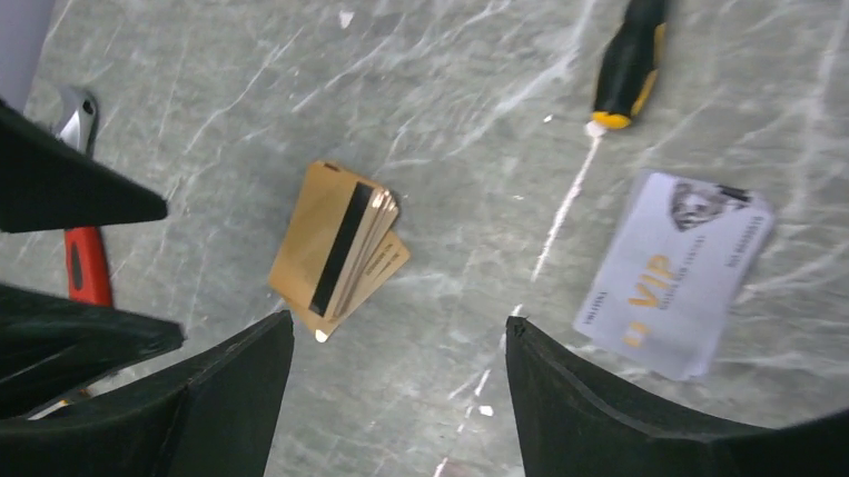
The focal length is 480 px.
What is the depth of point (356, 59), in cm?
30.9
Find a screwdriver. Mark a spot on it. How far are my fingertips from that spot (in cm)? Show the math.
Where the fingertips would meet: pixel (396, 325), depth ≈ 14.9 cm
Screwdriver: pixel (633, 50), depth ≈ 22.0 cm
Forward = object depth - fingertip depth = 22.0 - 14.9 = 7.1 cm
Right of the fingertips ≈ 10.6 cm
Down from the fingertips ≈ -11.7 cm
Total distance = √(forward² + right² + down²) = √(7.1² + 10.6² + (-11.7)²) = 17.3 cm
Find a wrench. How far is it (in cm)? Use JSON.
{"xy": [86, 264], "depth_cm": 39.2}
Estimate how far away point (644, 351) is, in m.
0.230
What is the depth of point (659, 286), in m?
0.228
